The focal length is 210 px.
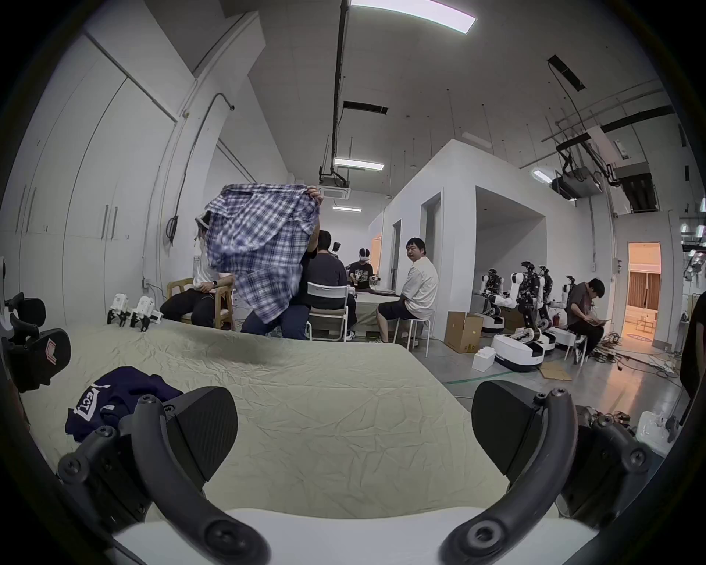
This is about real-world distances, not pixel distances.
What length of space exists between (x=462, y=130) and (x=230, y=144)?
6.244 meters

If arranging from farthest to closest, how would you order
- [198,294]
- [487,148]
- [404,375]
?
[487,148] → [198,294] → [404,375]

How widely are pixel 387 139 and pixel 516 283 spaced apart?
634.4 centimetres

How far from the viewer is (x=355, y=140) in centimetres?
612.6

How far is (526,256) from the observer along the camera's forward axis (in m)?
3.389

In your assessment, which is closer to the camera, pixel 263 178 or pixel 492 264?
pixel 492 264

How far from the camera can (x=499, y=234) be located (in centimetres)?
420.2

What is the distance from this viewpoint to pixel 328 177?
581.7 centimetres

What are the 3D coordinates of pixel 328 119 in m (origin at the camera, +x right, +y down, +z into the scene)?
(-0.731, -4.885, 4.992)

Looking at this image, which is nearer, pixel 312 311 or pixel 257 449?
pixel 257 449

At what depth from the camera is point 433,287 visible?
203.7 cm

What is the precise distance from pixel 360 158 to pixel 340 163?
3335 millimetres

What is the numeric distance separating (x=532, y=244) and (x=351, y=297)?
12.661 ft

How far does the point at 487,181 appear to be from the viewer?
2.621 meters

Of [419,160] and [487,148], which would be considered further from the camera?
[419,160]

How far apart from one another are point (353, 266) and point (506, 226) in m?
3.753

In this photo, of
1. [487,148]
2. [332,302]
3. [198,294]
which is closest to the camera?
[198,294]

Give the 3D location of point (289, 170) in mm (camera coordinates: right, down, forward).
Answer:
(-2913, -5156, 8450)

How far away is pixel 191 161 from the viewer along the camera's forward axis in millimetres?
1769

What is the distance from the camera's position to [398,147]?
627.2cm

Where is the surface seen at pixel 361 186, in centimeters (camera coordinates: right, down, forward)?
(38.5, -430.5, 866.8)

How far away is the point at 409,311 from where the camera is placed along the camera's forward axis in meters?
2.087

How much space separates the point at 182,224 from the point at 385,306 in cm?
264.9
